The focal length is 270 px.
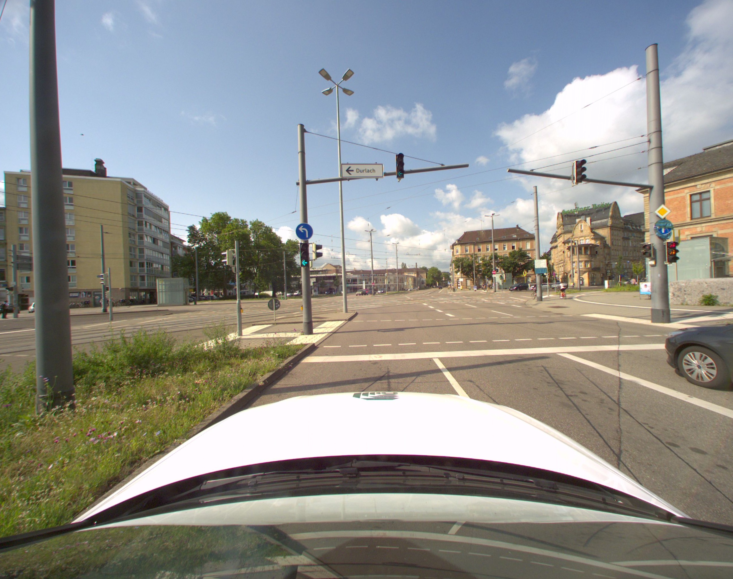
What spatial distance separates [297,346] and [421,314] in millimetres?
11050

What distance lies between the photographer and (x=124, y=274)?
5010cm

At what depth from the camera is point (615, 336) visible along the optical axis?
324 inches

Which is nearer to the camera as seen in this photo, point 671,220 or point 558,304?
point 558,304

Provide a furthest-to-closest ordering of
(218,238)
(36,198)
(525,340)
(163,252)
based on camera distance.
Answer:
(163,252), (218,238), (525,340), (36,198)

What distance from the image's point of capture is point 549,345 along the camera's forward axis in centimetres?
709

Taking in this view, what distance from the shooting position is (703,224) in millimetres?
25669

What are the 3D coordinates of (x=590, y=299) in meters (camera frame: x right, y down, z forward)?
(18.23, 0.94, 22.79)

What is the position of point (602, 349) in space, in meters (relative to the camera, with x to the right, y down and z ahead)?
(5.50, 1.46, 6.55)

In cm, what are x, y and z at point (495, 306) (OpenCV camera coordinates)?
(962, 142, 2127)

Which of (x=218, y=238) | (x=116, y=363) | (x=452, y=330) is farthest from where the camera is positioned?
(x=218, y=238)

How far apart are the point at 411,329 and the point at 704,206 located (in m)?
39.6

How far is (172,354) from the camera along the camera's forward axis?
17.2 feet

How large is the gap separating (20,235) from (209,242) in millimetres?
27251

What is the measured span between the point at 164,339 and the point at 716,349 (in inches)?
378

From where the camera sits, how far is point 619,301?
63.6ft

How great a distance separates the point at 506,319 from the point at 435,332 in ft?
18.8

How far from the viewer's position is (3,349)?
29.9 feet

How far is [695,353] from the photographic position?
13.8 ft

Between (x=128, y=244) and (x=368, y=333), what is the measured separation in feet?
206

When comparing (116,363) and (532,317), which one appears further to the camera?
(532,317)

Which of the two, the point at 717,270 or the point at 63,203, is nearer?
the point at 63,203

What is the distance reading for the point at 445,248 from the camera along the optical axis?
1251 inches
